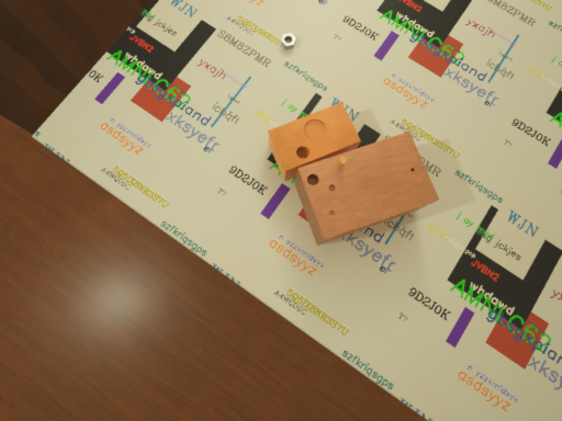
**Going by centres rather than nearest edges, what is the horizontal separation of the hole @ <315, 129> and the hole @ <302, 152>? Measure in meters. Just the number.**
0.035

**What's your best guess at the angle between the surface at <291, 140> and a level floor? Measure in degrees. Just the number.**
0

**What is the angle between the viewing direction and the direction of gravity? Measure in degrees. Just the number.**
11

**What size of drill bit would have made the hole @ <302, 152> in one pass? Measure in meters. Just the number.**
0.017

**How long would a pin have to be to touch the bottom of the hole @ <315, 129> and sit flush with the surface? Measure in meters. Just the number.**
0.003

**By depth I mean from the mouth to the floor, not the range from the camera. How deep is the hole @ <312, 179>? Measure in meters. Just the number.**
0.017

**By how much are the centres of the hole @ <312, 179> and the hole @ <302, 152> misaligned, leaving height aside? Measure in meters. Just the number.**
0.044

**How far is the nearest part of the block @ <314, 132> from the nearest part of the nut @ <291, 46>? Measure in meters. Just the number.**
0.126

